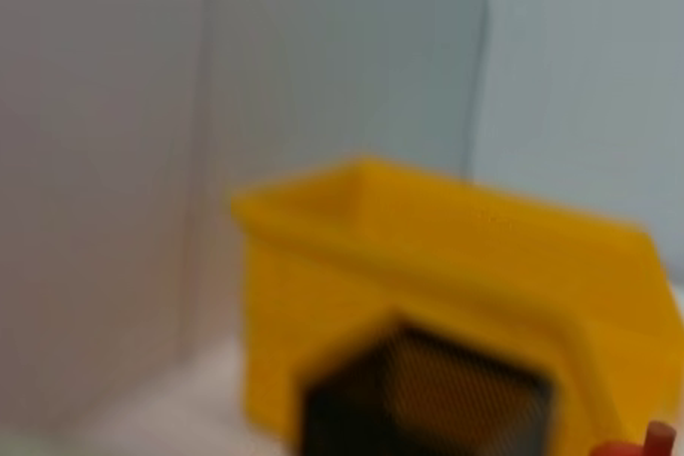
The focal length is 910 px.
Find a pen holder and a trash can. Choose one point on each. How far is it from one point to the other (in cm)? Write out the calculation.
Pen holder: pixel (423, 403), depth ~ 36.6 cm
Trash can: pixel (452, 306), depth ~ 41.1 cm
Offset in the image plane ~ 3.2 cm
Depth offset = 41.1 - 36.6 = 4.5 cm
Total distance = sqrt(offset in the image plane**2 + depth offset**2) = sqrt(3.2**2 + 4.5**2) = 5.5 cm
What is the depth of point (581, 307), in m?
0.517
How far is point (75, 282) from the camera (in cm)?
44.4
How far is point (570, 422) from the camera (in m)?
0.392
